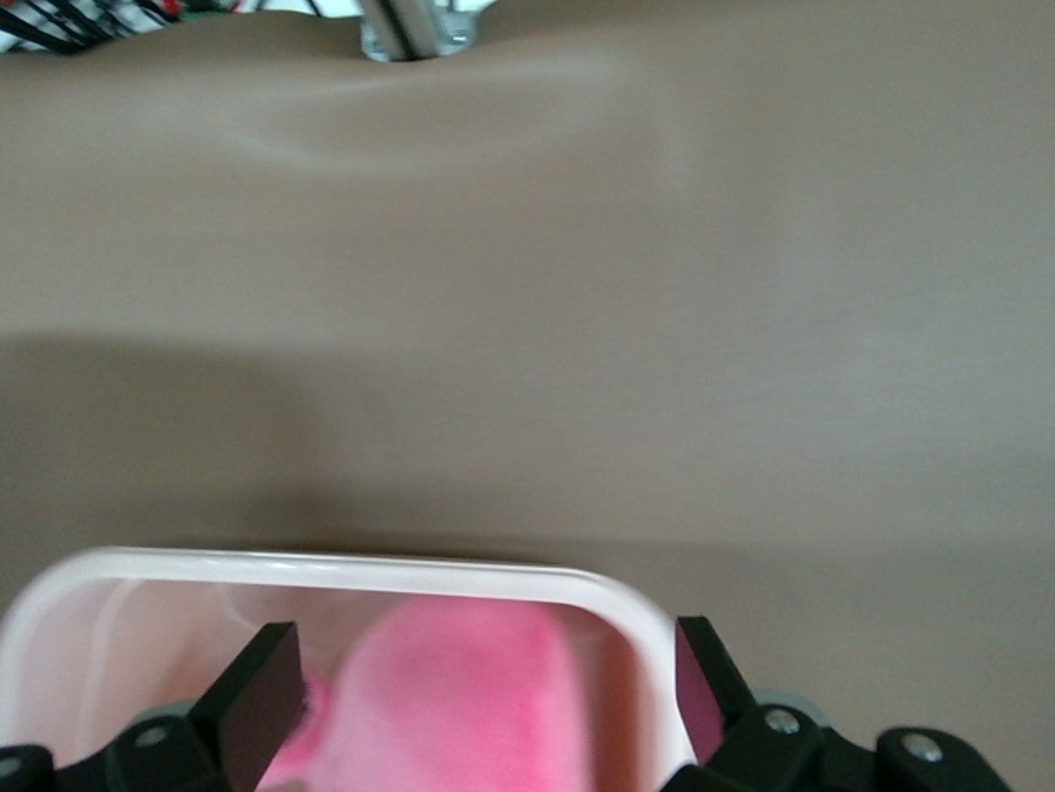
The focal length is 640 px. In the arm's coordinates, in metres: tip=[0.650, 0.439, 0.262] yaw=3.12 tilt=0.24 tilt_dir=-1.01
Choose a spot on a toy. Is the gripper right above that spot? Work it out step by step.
Toy: at (468, 695)
Spot straight below the gripper: (565, 521)
Gap right in the picture ≈ -0.039 m
Gap up in the picture ≈ -0.069 m
Picture right, in the arm's axes = (cos(yaw), sin(yaw)) = (cos(3.12), sin(3.12)) = (-1.000, 0.022)
Picture up, in the arm's axes = (-sin(yaw), cos(yaw)) = (-0.022, -1.000)
Move = gap right * picture right + gap up * picture up = -0.039 * (-1.000, 0.022) + (-0.069) * (-0.022, -1.000) = (0.041, 0.068) m
New position = tip + move = (0.650, 0.439) + (0.041, 0.068) = (0.691, 0.507) m
Distance to move = sqrt(0.041^2 + 0.068^2) = 0.079 m
Lined up (within 0.02 m)? 0.079 >= 0.02, so no
